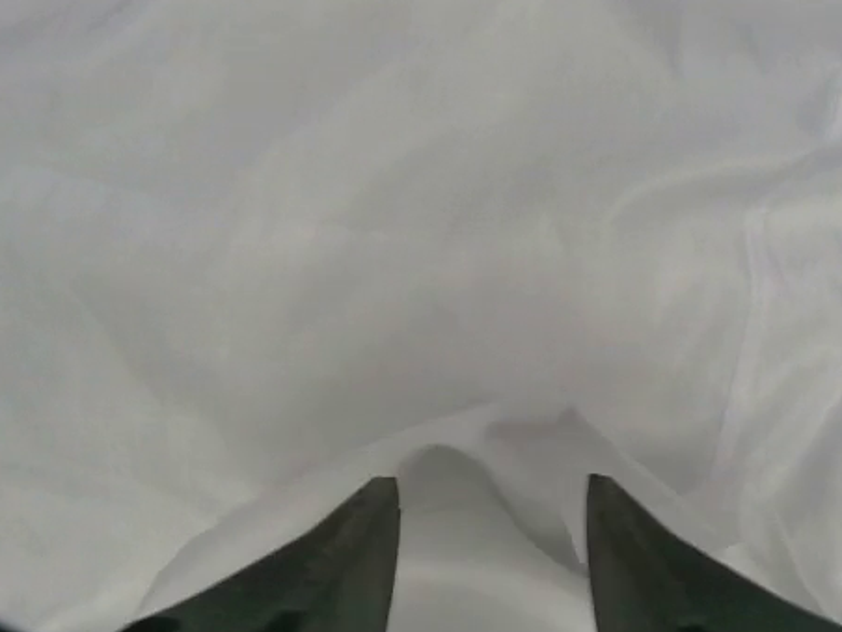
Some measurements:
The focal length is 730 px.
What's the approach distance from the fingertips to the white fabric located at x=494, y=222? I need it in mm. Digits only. 176
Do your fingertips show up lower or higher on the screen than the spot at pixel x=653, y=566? higher
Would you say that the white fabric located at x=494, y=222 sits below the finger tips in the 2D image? no
